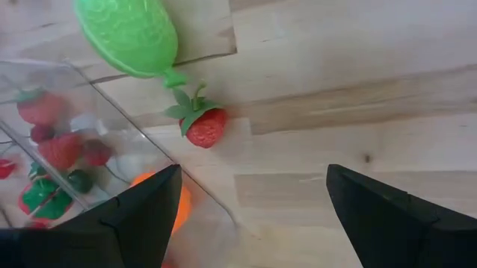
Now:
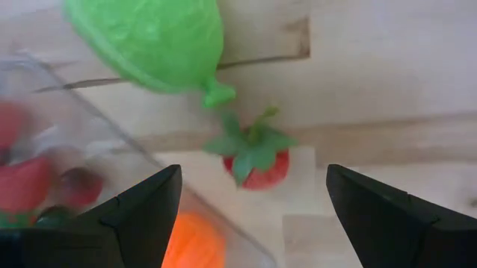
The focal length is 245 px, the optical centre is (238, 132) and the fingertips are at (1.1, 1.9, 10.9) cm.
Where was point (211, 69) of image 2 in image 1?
[168, 61]
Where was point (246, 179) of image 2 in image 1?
[187, 132]
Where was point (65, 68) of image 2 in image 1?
[89, 69]
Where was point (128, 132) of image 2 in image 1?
[128, 113]
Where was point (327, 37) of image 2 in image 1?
[246, 39]
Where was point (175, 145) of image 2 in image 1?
[157, 121]
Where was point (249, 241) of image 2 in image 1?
[212, 197]
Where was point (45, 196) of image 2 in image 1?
[74, 161]
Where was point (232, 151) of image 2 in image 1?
[183, 116]
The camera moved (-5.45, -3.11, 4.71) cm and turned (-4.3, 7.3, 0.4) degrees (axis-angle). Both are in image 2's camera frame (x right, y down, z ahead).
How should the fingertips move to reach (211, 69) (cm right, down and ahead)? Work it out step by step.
Same point in image 1: (168, 61)
Lens distortion: small
With the camera's turn undone = (168, 61) rotated by (4.3, -7.3, -0.4) degrees = (130, 37)
Shift in x = 130 - 211 = -81 px
Pixels from centre = 130 - 238 = -108 px
Depth = (focal length * move right - pixels from centre * move ahead) / shift = (245 * (-5.45) - (-108) * 4.71) / (-81) = (-1335.25 - (-508.68)) / (-81) = -826.57 / (-81) = 10.2 cm
Right of the camera = (x - centre x) * depth / focal length = (211 - 238) * 10.2 / 245 = -1.1 cm
Down from the camera = (y - centre y) * depth / focal length = (69 - 132) * 10.2 / 245 = -2.6 cm
Offset = (right, down, depth) - fingertips = (-1.1, -2.6, 10.2) - (1.1, 1.9, 10.9) = (-2.2, -4.5, -0.7) cm
If I closed now, would that point be between the fingertips? no
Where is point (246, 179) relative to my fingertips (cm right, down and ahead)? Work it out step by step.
Same point in image 1: (187, 132)
Lens distortion: small
With the camera's turn undone = (187, 132) rotated by (4.3, -7.3, -0.4) degrees = (153, 114)
Shift in x = 153 - 246 = -93 px
Pixels from centre = 153 - 238 = -85 px
Depth = (focal length * move right - pixels from centre * move ahead) / shift = (245 * (-5.45) - (-85) * 4.71) / (-93) = (-1335.25 - (-400.35)) / (-93) = -934.9 / (-93) = 10.1 cm
Right of the camera = (x - centre x) * depth / focal length = (246 - 238) * 10.1 / 245 = 0.3 cm
Down from the camera = (y - centre y) * depth / focal length = (179 - 132) * 10.1 / 245 = 1.9 cm
Offset = (right, down, depth) - fingertips = (0.3, 1.9, 10.1) - (1.1, 1.9, 10.9) = (-0.8, 0.0, -0.8) cm
If I closed now, would that point be between the fingertips? yes
